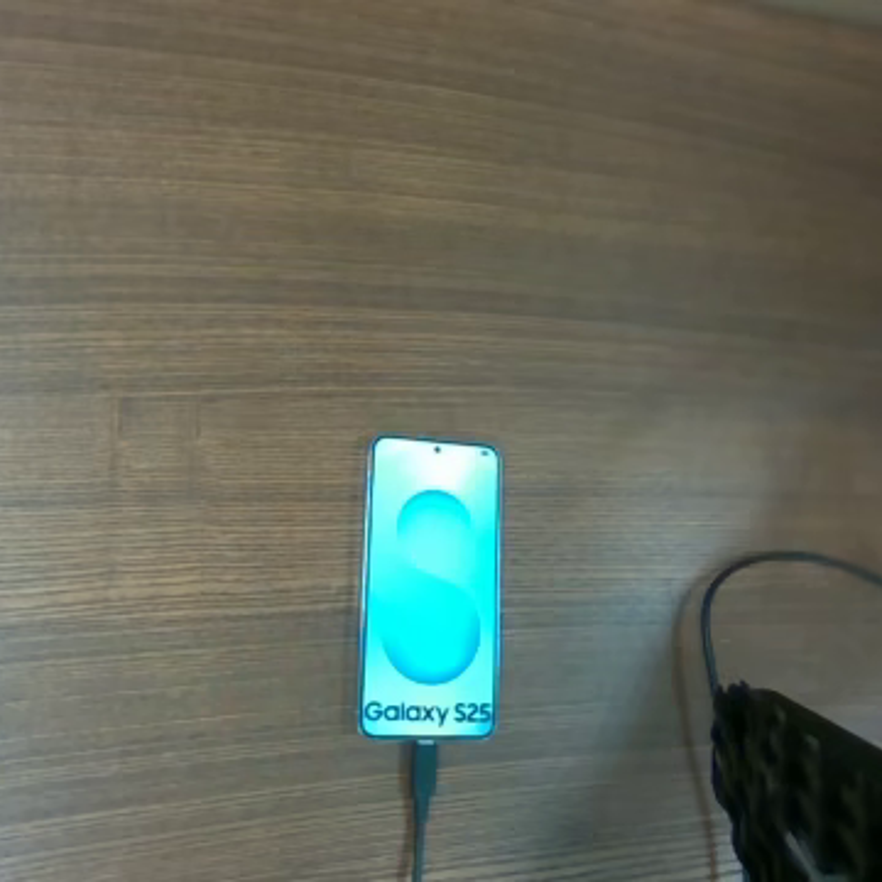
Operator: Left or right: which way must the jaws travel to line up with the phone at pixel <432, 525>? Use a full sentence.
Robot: The phone at pixel <432, 525> is positioned to the gripper's right.
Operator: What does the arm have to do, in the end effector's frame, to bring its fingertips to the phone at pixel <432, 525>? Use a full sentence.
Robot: It's 37 millimetres to the right, 141 millimetres down and 270 millimetres forward in the gripper's frame.
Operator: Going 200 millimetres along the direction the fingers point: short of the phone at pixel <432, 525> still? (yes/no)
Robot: yes
